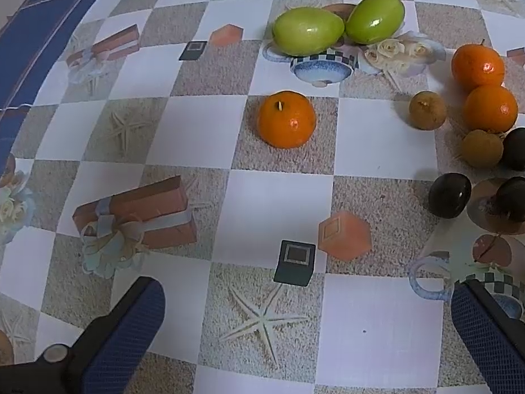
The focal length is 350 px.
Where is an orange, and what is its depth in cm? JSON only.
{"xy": [285, 113], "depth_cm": 19.9}
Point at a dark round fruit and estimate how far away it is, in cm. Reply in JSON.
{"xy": [450, 191], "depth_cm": 17.8}
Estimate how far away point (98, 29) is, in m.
0.310
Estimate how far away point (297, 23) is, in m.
0.229
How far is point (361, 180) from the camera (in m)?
0.207
